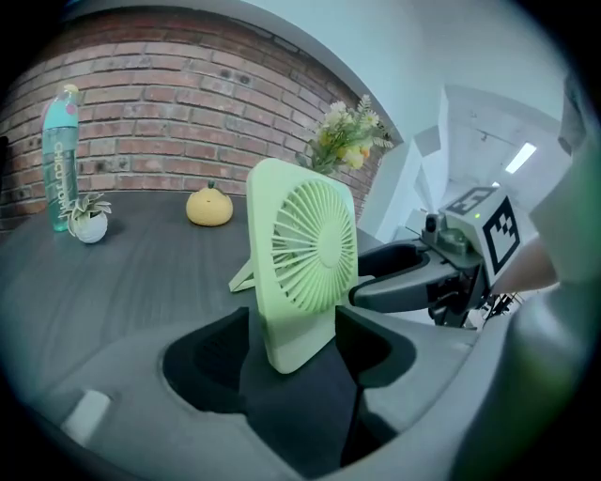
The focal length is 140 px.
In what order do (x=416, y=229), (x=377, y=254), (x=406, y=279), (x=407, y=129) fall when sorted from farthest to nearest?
(x=416, y=229)
(x=407, y=129)
(x=377, y=254)
(x=406, y=279)

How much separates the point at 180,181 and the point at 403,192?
143.3cm

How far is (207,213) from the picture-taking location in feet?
0.821

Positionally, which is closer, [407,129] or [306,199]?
[306,199]

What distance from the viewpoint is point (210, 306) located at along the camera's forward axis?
12.8 cm

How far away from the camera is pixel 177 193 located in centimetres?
38.5

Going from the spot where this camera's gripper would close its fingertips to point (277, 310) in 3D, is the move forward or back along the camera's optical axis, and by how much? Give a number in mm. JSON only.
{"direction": "back", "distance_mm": 24}

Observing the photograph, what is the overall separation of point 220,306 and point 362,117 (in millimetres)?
368

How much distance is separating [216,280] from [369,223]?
1169 mm

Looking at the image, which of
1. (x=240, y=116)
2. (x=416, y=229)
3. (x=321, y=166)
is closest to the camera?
(x=321, y=166)

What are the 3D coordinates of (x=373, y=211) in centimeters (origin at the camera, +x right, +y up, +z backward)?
(60.7, 20.7, -105.8)

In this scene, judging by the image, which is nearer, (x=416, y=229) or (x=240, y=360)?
(x=240, y=360)

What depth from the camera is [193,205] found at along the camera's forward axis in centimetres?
24.3

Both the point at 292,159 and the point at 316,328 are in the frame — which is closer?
the point at 316,328

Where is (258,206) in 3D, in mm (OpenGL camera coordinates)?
(-23, 18, -80)

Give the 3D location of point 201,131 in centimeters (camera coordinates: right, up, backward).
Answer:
(-32.6, 35.7, -35.8)

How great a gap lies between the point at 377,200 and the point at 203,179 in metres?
1.138

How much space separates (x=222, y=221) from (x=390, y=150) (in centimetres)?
124.9

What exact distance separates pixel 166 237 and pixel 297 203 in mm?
243

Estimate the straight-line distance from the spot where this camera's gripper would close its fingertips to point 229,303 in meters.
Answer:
0.091

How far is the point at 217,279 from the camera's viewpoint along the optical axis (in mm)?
163

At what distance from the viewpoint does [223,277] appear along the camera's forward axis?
0.170 meters

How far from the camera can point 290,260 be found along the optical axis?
3.74 inches

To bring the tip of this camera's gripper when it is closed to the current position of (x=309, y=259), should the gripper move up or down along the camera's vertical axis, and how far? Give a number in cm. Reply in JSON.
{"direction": "up", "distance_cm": 3.6}

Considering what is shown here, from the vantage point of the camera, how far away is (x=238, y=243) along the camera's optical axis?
25.1 cm

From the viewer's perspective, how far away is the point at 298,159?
0.314 meters

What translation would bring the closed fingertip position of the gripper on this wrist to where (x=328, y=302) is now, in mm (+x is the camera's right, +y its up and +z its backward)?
(20, -6, -12)
